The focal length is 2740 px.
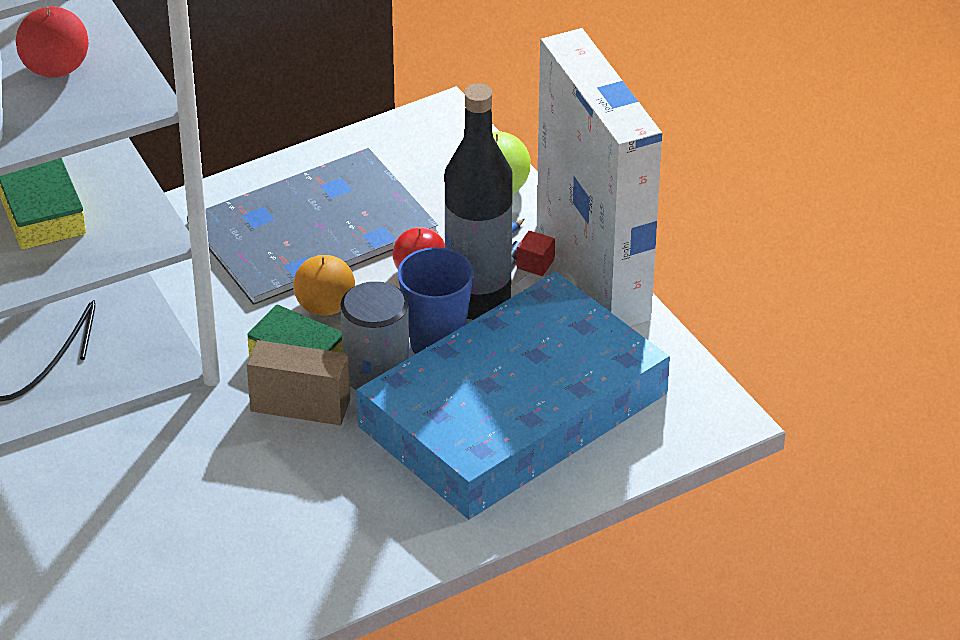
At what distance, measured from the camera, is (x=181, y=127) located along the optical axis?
2.810 metres

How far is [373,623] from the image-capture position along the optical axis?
9.264ft

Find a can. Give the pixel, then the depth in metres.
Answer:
(374, 330), 2.978 metres

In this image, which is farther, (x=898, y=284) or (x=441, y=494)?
(x=898, y=284)

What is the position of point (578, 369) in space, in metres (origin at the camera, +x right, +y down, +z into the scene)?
(0.108, 0.054, 2.995)

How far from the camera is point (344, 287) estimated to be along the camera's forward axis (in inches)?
122.34

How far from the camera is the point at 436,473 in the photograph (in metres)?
2.917

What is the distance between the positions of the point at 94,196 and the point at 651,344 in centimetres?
63.2

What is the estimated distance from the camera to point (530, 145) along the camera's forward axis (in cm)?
452.7

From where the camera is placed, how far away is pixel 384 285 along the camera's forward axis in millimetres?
3018

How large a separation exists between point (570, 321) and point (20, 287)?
60.9 cm

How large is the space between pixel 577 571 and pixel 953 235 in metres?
0.945

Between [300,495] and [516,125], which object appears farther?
[516,125]

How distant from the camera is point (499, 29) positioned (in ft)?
15.618

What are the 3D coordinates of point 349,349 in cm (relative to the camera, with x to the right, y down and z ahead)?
(-14.4, 3.2, 301.4)

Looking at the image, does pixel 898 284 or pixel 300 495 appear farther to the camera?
pixel 898 284

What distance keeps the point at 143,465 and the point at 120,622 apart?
0.733 feet

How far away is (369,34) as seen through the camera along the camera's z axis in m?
3.585

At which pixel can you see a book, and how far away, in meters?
[311, 222], 3.244 meters
